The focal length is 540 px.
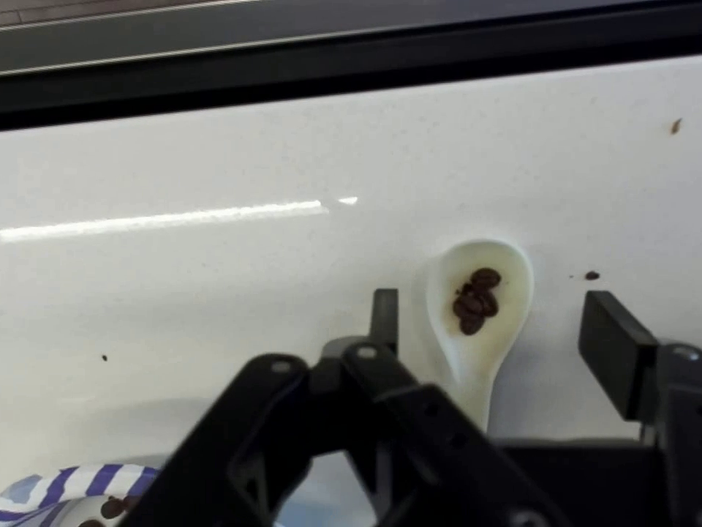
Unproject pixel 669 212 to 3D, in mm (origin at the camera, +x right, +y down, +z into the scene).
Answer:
(109, -17, 176)

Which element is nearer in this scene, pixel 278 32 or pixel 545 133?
pixel 545 133

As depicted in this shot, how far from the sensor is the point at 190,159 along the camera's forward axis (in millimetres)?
185

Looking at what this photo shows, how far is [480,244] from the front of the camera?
17.6 cm

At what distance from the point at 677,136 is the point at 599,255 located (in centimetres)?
4.6

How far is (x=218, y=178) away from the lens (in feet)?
0.61

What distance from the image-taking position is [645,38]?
0.686 ft

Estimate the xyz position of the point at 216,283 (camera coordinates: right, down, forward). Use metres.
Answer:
(-0.048, 0.007, 0.196)

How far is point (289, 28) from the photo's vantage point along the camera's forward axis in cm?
21.9

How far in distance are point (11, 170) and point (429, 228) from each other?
144 millimetres

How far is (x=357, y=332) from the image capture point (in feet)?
0.65

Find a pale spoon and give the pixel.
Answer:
(486, 365)

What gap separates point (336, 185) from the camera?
183 millimetres

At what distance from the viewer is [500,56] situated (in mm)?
217

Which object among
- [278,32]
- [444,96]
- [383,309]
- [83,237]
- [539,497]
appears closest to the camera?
[539,497]

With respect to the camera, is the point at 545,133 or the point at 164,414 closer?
the point at 545,133

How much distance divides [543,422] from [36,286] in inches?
7.64

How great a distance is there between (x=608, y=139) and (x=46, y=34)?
22.4 centimetres
